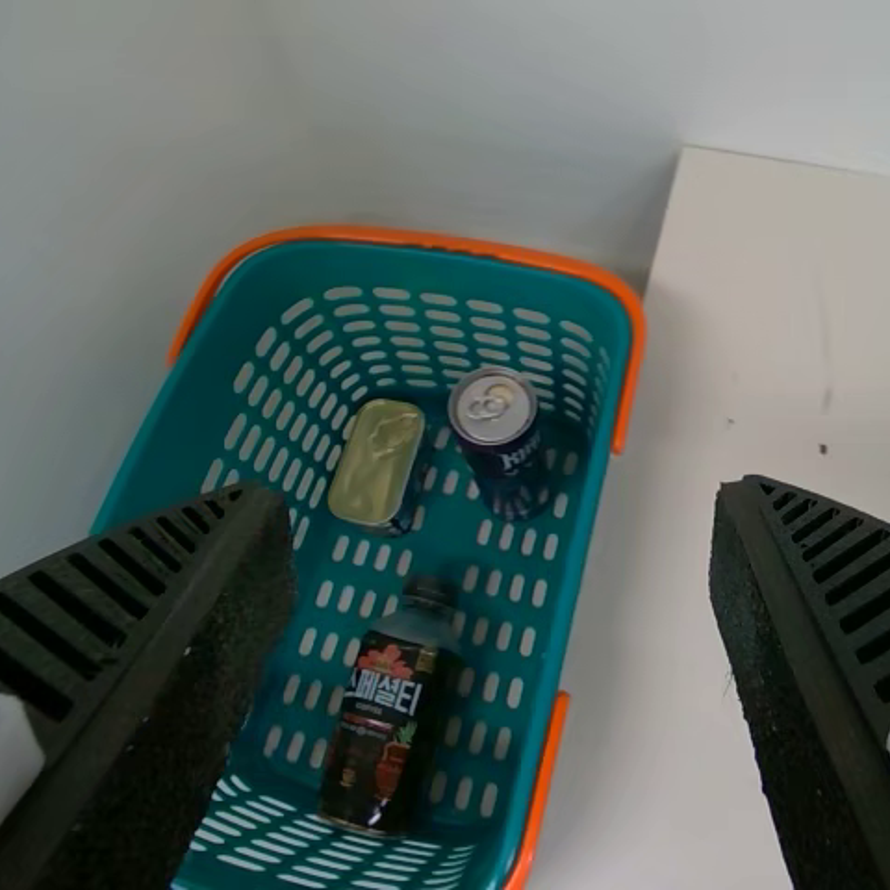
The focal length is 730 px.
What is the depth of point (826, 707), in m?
0.075
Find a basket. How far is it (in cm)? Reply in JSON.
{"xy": [314, 323], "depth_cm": 52.6}
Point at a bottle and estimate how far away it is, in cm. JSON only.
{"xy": [388, 731], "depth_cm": 45.5}
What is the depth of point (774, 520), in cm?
10.6
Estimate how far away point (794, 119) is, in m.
0.499
